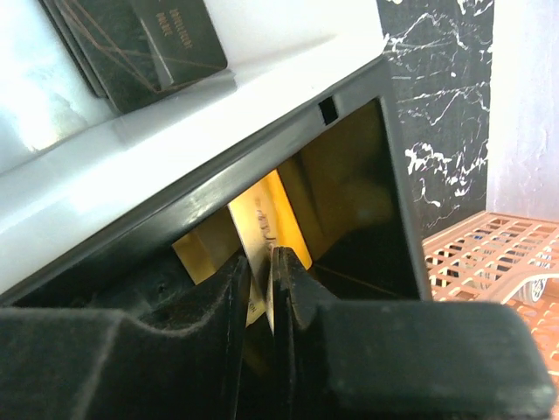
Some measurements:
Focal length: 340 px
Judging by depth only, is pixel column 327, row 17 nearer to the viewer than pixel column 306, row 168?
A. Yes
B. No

A. Yes

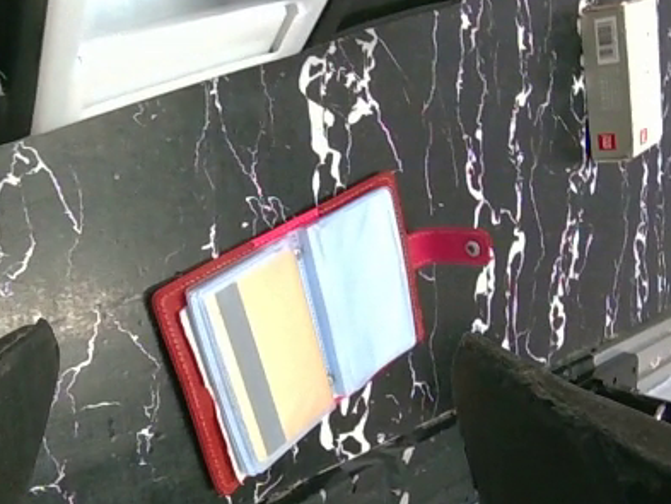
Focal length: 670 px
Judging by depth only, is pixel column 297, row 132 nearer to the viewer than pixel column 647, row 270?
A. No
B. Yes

B. Yes

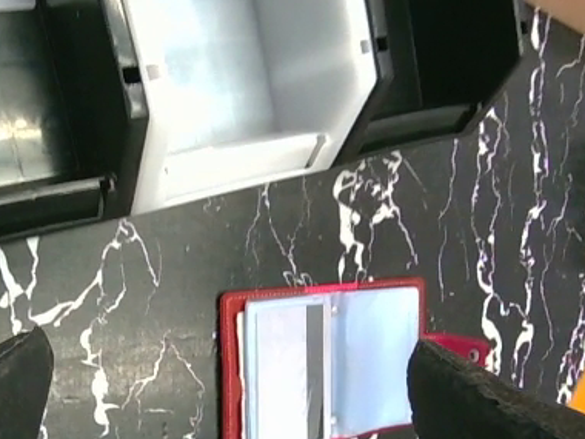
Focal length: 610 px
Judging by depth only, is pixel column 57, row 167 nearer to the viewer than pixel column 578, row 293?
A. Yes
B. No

A. Yes

